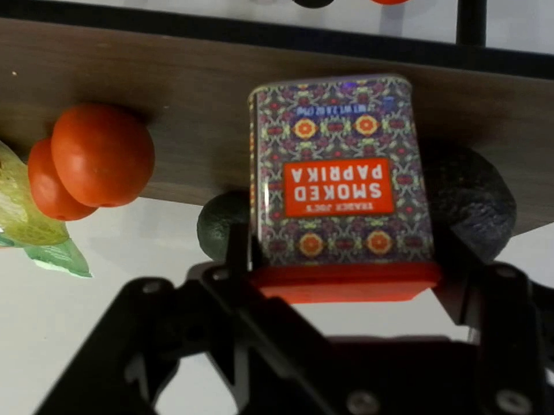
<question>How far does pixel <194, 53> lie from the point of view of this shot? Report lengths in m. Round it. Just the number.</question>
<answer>0.18</answer>
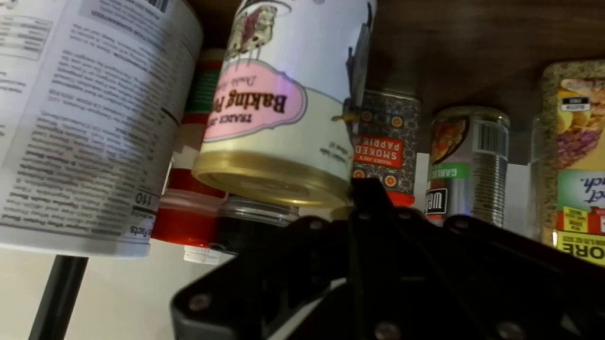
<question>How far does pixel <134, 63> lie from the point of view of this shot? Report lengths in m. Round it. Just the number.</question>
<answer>0.16</answer>
